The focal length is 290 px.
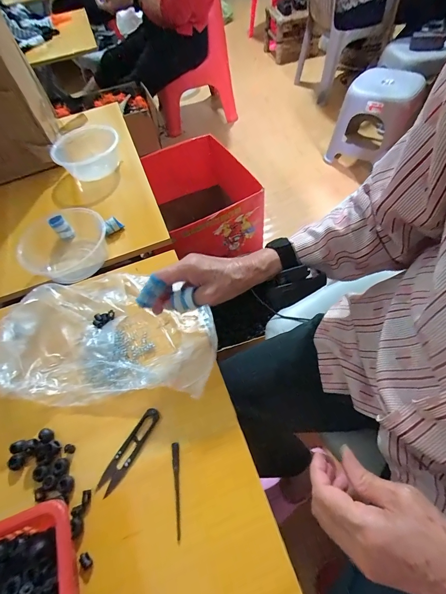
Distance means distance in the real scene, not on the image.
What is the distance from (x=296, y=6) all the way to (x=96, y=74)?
1317 millimetres

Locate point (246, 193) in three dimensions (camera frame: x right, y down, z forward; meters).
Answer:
(0.100, -0.437, 1.235)

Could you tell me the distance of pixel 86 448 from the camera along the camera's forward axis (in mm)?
361

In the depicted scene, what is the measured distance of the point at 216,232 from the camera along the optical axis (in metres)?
0.818

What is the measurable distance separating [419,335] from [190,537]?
301 mm

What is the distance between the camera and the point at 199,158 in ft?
3.388

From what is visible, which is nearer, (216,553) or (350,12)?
(216,553)

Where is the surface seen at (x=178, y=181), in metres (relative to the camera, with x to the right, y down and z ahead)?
(-0.161, -0.415, 1.050)

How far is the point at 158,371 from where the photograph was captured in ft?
1.258

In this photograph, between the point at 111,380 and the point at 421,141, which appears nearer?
the point at 421,141

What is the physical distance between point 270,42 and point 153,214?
6.551 ft

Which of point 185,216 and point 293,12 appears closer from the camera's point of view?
point 185,216

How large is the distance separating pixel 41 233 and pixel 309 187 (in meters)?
1.058

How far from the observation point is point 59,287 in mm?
465

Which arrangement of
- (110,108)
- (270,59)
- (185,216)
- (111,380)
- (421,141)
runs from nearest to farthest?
1. (421,141)
2. (111,380)
3. (110,108)
4. (185,216)
5. (270,59)

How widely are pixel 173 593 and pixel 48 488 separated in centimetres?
17.3

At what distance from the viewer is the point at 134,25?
5.497 feet

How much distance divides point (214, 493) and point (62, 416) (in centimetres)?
21.9

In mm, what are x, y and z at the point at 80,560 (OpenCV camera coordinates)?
(-144, 266, 294)

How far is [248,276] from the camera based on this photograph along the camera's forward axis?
0.346 m

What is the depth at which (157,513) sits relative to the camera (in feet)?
1.033

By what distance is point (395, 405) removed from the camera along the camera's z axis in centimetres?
30.1

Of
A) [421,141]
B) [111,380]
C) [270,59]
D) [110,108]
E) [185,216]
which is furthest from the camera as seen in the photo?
[270,59]
